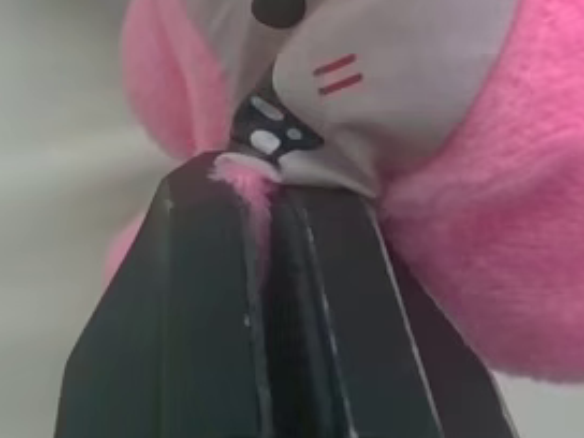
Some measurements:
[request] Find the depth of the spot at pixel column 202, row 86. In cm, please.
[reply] Somewhere near 11.5 cm.
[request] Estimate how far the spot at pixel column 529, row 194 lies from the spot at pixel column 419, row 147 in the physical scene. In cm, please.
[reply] About 1.0 cm.
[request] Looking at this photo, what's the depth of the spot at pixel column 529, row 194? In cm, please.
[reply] Depth: 7.6 cm.
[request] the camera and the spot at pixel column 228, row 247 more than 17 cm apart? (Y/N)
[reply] N
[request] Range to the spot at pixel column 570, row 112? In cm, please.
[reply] I'd say 7.3 cm.
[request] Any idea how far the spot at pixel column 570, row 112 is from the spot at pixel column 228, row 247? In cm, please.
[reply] 3.1 cm
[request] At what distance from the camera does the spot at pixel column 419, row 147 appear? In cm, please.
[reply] I'd say 7.8 cm.
